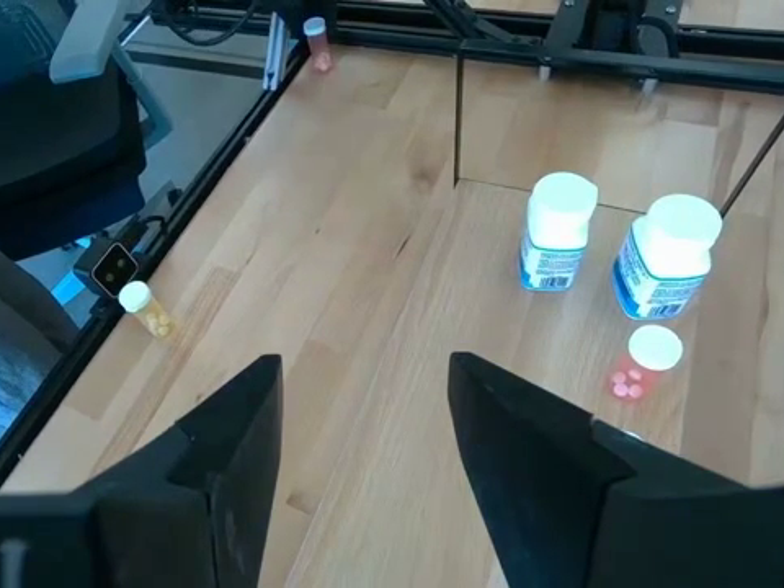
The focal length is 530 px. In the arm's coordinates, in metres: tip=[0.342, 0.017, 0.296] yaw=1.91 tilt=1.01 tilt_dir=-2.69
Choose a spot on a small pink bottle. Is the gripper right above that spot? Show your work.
Small pink bottle: pixel (654, 353)
Where the gripper would land: (416, 586)
Offset right in the image ≈ 0.150 m
Offset up in the image ≈ 0.101 m
Image right, in the arm's axes = (cos(yaw), sin(yaw)) = (cos(1.91), sin(1.91)) = (-0.333, 0.943)
Image up, in the arm's axes = (-sin(yaw), cos(yaw)) = (-0.943, -0.333)
Move = offset right × image right + offset up × image up = 0.150 × (-0.333, 0.943) + 0.101 × (-0.943, -0.333) = (-0.145, 0.108) m
Goal = tip + move = (0.342, 0.017) + (-0.145, 0.108) = (0.197, 0.125) m
Distance to move = √((-0.145)² + 0.108²) = 0.181 m
Lined up (within 0.02 m)? 0.181 ≥ 0.02, so no
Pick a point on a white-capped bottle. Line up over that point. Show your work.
White-capped bottle: pixel (562, 201)
Where the gripper would land: (416, 586)
Offset right in the image ≈ 0.119 m
Offset up in the image ≈ 0.200 m
Image right, in the arm's axes = (cos(yaw), sin(yaw)) = (cos(1.91), sin(1.91)) = (-0.333, 0.943)
Image up, in the arm's axes = (-sin(yaw), cos(yaw)) = (-0.943, -0.333)
Move = offset right × image right + offset up × image up = 0.119 × (-0.333, 0.943) + 0.200 × (-0.943, -0.333) = (-0.228, 0.046) m
Goal = tip + move = (0.342, 0.017) + (-0.228, 0.046) = (0.114, 0.063) m
Distance to move = √((-0.228)² + 0.046²) = 0.233 m
Lined up before the move (within 0.02 m)? 0.233 ≥ 0.02, so no
